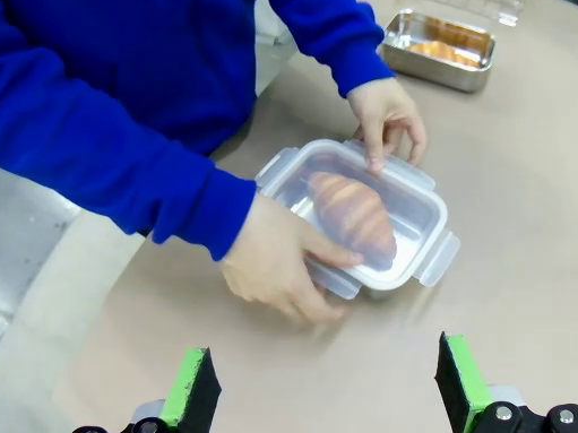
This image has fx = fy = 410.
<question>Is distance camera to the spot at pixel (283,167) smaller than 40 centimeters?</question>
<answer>no</answer>
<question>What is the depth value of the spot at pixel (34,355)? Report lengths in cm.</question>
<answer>143.3 centimeters</answer>
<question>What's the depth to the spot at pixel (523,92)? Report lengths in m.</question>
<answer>0.584 meters</answer>
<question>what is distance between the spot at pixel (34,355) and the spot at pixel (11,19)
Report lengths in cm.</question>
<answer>158.0 centimeters</answer>
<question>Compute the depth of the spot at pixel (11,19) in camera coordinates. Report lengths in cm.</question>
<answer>30.9 centimeters</answer>
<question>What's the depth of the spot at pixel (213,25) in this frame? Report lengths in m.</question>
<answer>0.461 meters</answer>
